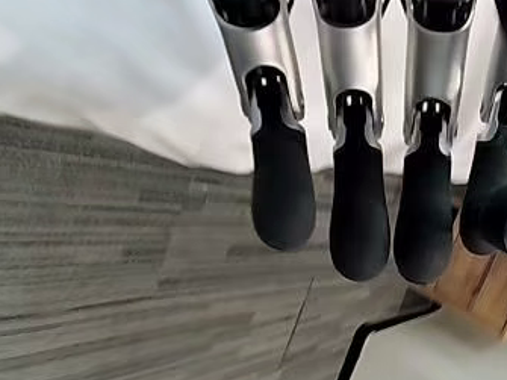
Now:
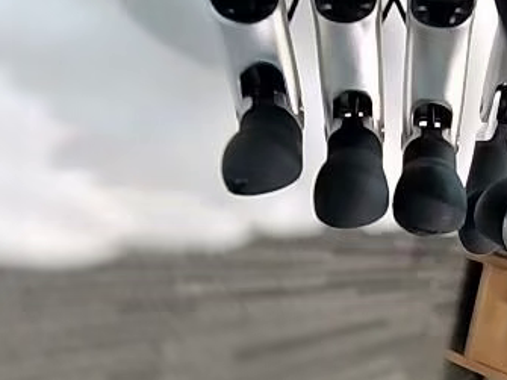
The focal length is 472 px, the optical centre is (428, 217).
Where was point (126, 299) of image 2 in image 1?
[147, 186]
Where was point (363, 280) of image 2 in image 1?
hidden
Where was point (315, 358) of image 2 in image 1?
[297, 263]
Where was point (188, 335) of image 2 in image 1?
[194, 226]
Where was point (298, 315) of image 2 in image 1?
hidden
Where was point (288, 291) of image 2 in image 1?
hidden
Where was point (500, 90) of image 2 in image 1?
on the gripper
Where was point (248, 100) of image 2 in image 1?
moved
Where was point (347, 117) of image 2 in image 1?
moved
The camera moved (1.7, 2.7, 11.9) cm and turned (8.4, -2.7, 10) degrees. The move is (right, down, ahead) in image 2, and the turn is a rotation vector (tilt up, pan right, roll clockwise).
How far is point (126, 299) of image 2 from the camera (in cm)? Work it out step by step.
In image 1: (147, 186)
Lens distortion: small
Corrected for the turn = (147, 186) rotated by (-8.4, 2.7, -10) degrees = (179, 301)
Shift in x = 179 - 126 = 53 px
Pixels from centre = 179 - 428 = -249 px
Depth = (focal length * move right - pixels from centre * move ahead) / shift = (472 * 1.7 - (-249) * 11.9) / 53 = (802.4 - (-2963.1)) / 53 = 3765.5 / 53 = 71.0 cm
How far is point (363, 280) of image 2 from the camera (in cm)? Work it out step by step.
In image 1: hidden, so can't triangulate
Depth by eye ~ 112.3 cm
